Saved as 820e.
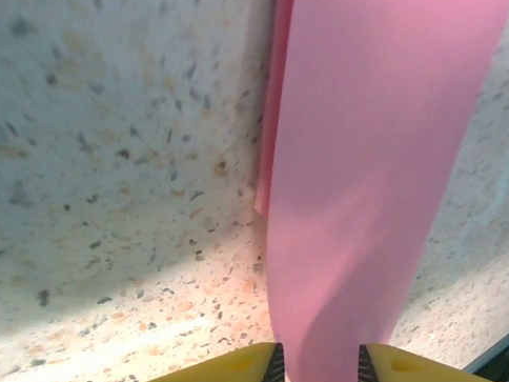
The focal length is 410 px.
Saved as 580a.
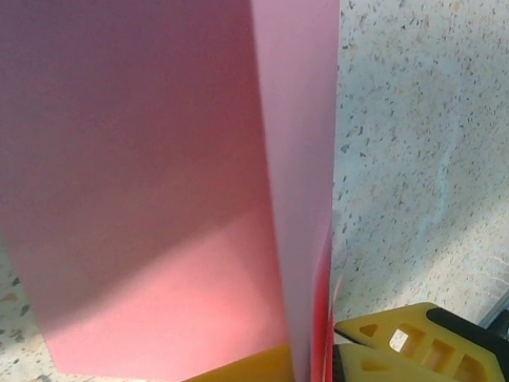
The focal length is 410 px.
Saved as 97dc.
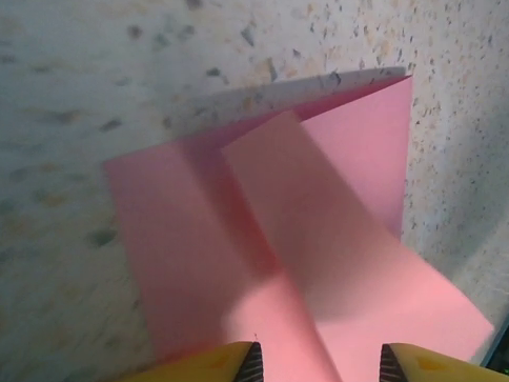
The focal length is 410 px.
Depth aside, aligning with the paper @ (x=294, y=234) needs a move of 0.3in left and 0.9in up.
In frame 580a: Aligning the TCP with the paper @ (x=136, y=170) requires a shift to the left.
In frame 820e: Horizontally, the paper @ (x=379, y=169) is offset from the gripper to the right.
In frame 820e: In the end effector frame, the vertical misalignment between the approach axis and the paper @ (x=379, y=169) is 0.9in up.
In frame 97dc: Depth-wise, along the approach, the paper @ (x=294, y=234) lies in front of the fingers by 0.8in.
